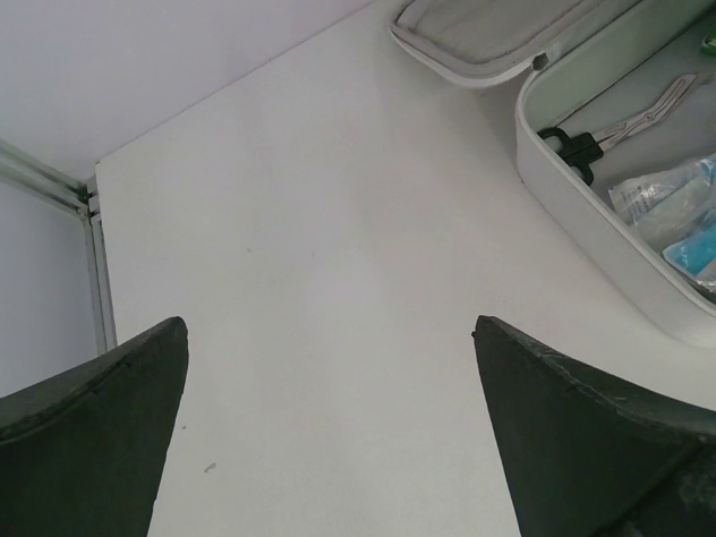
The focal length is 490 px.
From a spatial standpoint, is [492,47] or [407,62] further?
[407,62]

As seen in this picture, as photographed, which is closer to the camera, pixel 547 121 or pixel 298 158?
pixel 547 121

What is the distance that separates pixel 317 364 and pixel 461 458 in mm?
142

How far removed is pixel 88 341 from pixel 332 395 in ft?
1.065

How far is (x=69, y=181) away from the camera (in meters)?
0.615

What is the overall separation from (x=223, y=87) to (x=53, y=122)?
19.4cm

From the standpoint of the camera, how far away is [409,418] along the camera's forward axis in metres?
0.394

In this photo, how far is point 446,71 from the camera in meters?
0.400

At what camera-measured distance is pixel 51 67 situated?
0.479m

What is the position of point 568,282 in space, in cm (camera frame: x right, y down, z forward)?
(16.4, 1.1, 38.9)

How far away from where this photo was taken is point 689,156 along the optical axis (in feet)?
1.253

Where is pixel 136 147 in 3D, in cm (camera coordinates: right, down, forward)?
(-27.4, -14.9, 59.3)

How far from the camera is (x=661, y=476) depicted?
0.066 metres

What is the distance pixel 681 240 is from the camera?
0.335 m

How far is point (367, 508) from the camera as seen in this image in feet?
1.254

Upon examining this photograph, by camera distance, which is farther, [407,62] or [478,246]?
[407,62]

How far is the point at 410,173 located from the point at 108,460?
15.79 inches

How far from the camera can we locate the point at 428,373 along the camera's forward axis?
0.401 metres

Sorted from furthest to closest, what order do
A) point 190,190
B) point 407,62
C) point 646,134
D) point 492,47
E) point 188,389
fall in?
point 190,190 > point 407,62 > point 188,389 > point 646,134 > point 492,47

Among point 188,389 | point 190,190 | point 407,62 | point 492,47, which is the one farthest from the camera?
point 190,190

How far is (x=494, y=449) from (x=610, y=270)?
0.158 meters

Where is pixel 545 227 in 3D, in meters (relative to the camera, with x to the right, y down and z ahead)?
(0.154, -0.034, 0.408)

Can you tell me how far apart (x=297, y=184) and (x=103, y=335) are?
291mm
